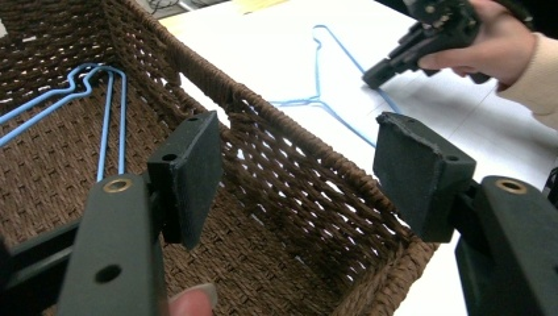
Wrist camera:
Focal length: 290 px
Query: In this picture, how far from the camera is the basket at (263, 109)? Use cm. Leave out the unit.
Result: 18.1
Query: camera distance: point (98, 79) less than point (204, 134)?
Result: no
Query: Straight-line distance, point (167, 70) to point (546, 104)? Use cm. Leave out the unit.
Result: 40.5
